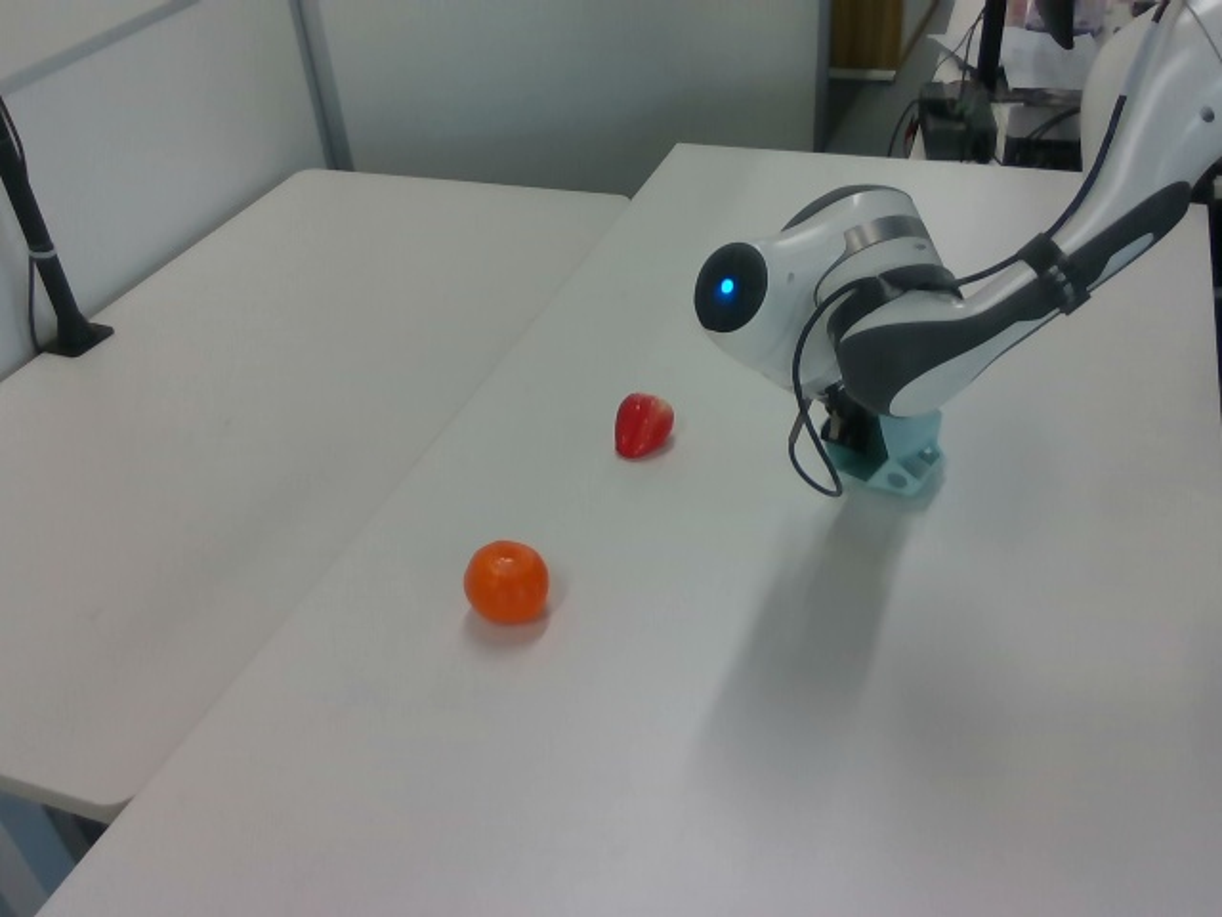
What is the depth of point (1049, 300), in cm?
79.7
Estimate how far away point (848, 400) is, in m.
1.03
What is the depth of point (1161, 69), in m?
0.75
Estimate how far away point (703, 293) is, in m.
0.88
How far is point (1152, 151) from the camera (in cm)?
75.9
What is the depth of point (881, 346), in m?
0.82
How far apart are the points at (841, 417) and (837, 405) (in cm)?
2.7
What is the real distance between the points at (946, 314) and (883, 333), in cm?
4.5
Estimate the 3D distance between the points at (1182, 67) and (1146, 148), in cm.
5.3
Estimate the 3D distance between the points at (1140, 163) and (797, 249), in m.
0.23
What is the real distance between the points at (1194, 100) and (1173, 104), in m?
0.01
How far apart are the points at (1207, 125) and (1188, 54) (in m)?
0.05
